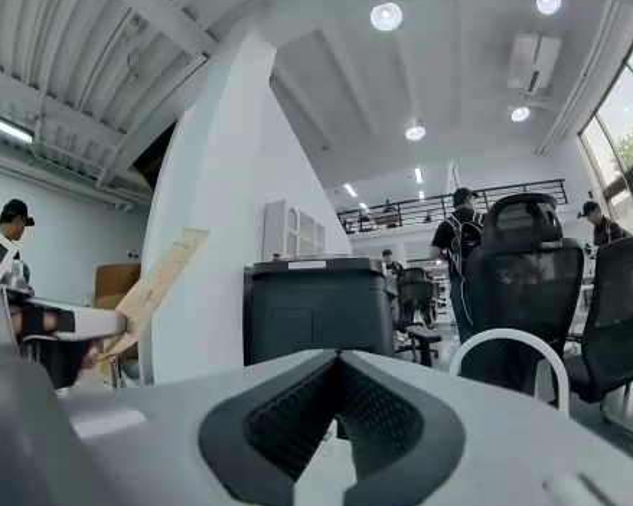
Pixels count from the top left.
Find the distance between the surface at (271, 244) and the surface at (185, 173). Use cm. about 146 cm
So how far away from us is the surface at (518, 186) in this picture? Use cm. about 385 cm
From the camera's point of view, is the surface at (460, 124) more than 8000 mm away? no
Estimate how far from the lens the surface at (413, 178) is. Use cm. about 535 cm
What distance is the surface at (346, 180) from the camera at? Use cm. about 580 cm
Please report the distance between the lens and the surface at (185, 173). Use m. about 0.68 m
